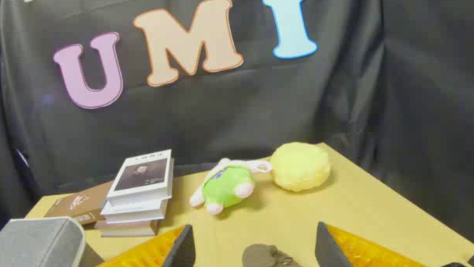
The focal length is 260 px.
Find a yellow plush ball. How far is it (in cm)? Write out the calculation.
Pixel: (300, 161)
Endpoints: (272, 170), (329, 162)
Size in the image = √((329 − 272)² + (170 − 162)²) = 58 px
True size ≈ 15.2 cm
Depth = focal length × true size / size in the image = 260 × 15.2 / 58 = 68.1 cm
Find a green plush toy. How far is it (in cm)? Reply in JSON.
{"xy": [224, 190], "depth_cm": 60.8}
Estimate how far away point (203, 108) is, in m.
0.99
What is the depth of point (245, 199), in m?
0.69
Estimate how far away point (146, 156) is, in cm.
82.6
